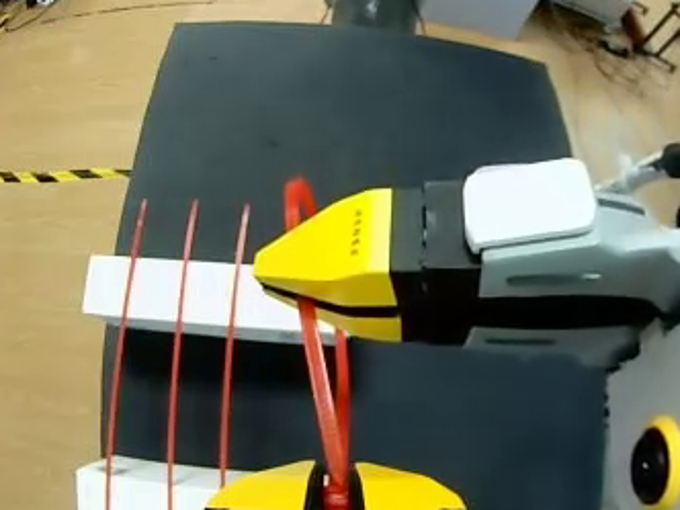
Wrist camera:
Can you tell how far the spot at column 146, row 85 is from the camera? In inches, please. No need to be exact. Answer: 58 inches.
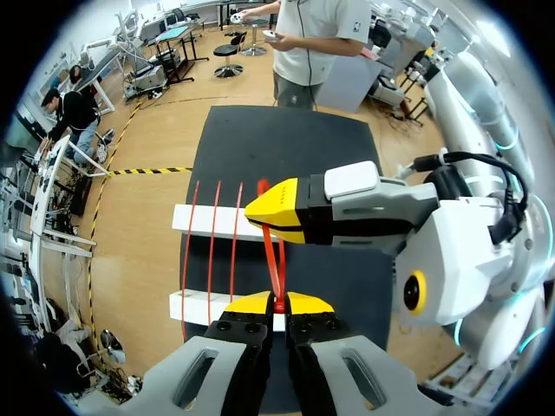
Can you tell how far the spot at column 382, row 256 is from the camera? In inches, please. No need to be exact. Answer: 21 inches.
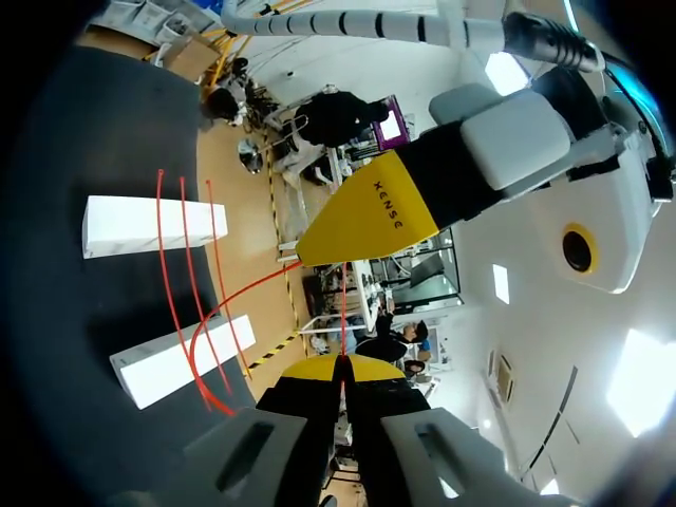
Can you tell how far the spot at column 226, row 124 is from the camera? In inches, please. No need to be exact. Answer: 59 inches.
